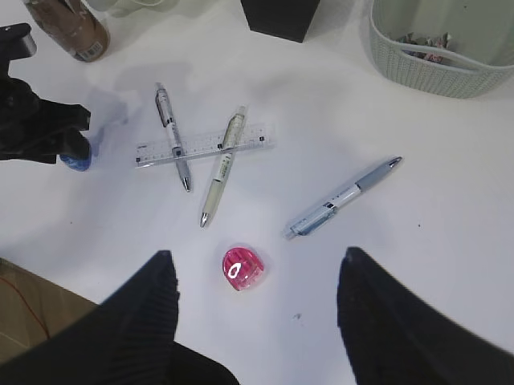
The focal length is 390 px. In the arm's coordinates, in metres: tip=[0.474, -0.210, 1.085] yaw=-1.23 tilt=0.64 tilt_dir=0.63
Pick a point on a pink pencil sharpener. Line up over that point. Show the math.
Pink pencil sharpener: at (242, 268)
Going straight down, the gripper lands at: (309, 253)
Error right in the image ≈ -0.068 m
Error up in the image ≈ -0.015 m
Image right, in the arm's axes = (cos(yaw), sin(yaw)) = (cos(-1.23), sin(-1.23)) = (0.334, -0.942)
Image up, in the arm's axes = (-sin(yaw), cos(yaw)) = (0.942, 0.334)
Move = error right × image right + error up × image up = -0.068 × (0.334, -0.942) + (-0.015) × (0.942, 0.334) = (-0.037, 0.059) m
Goal = tip + move = (0.474, -0.210) + (-0.037, 0.059) = (0.437, -0.151) m
Length of the move = √((-0.037)² + 0.059²) = 0.070 m
Lined up to begin with (within 0.02 m)? 0.070 ≥ 0.02, so no
